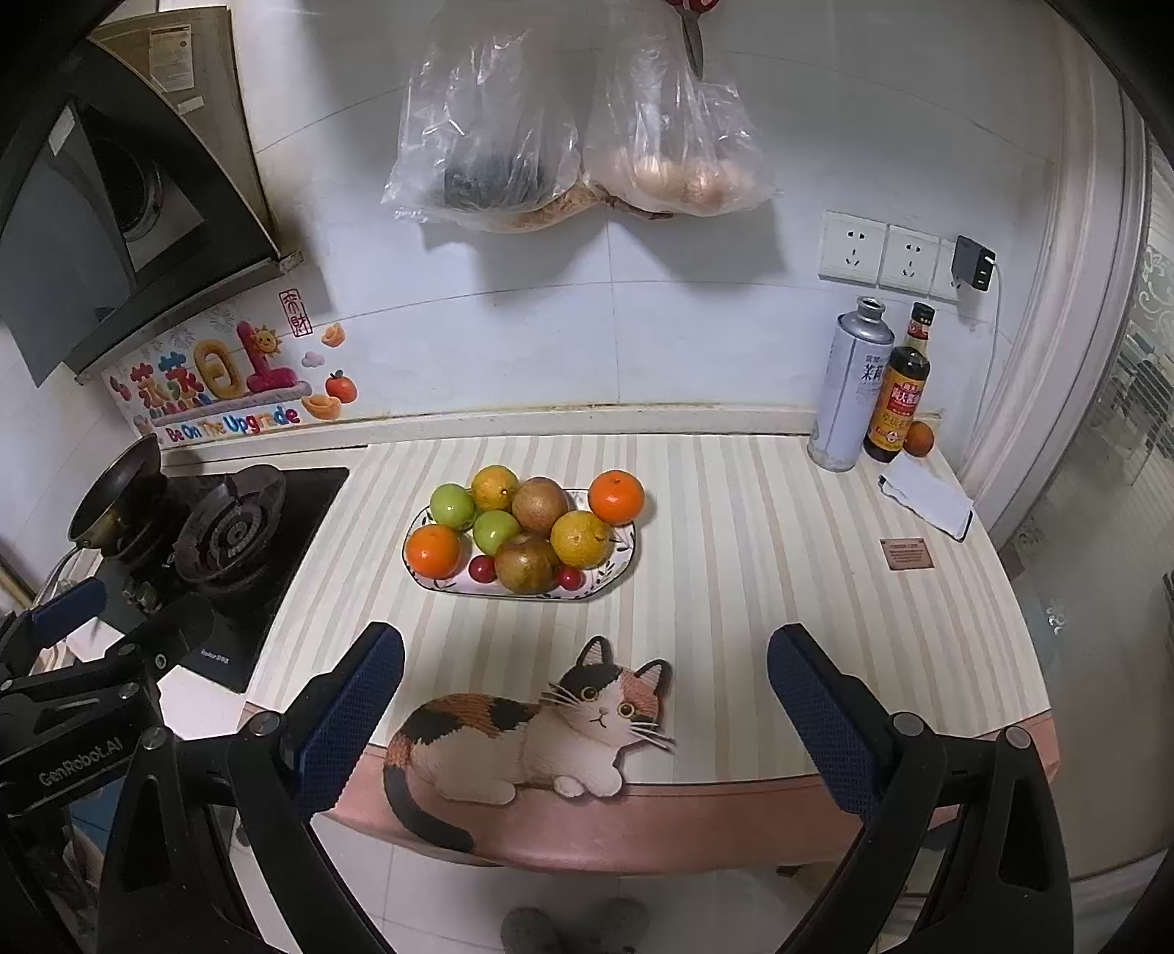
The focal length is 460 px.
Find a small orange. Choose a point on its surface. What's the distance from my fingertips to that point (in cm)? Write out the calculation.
Where the fingertips would meet: pixel (587, 624), depth ≈ 12.9 cm
Small orange: pixel (617, 494), depth ≈ 48.5 cm
Forward = object depth − fingertip depth = 48.5 − 12.9 = 35.6 cm
Right of the fingertips ≈ 3.5 cm
Down from the fingertips ≈ -4.1 cm
Straight-line distance = √(forward² + right² + down²) = √(35.6² + 3.5² + (-4.1)²) = 36.0 cm
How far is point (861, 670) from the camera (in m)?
0.382
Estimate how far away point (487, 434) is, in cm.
69.1
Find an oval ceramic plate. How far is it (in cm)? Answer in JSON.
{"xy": [609, 571], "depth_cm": 48.8}
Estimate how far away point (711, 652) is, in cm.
42.5
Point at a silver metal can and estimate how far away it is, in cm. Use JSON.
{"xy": [862, 343], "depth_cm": 44.0}
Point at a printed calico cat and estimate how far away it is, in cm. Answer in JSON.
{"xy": [478, 746], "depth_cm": 37.6}
